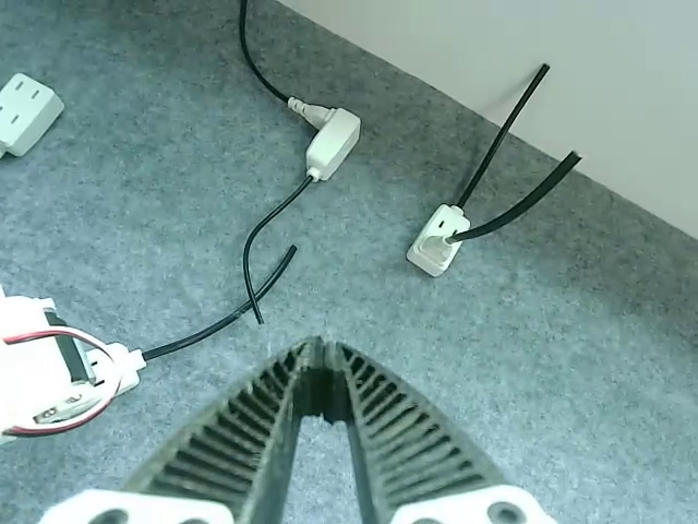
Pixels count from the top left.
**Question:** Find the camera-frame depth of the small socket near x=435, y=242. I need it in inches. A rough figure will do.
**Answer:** 14 in

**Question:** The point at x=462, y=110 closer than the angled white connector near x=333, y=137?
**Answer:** no

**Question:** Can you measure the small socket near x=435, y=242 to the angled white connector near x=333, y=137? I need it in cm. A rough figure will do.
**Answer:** 11 cm

